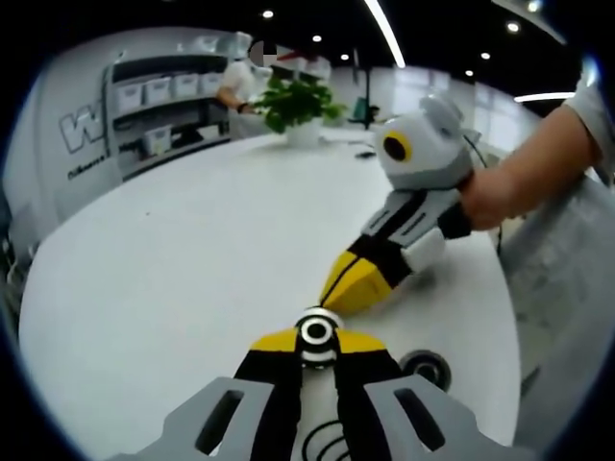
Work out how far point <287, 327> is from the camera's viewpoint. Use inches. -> It's about 5.7 in away.
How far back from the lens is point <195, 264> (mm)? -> Maybe 200 mm.
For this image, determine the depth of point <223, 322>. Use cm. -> 14.5 cm from the camera.
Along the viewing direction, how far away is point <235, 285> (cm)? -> Looks like 17.9 cm.
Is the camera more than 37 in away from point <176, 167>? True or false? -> False
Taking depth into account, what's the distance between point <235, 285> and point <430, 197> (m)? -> Looks like 0.184 m.
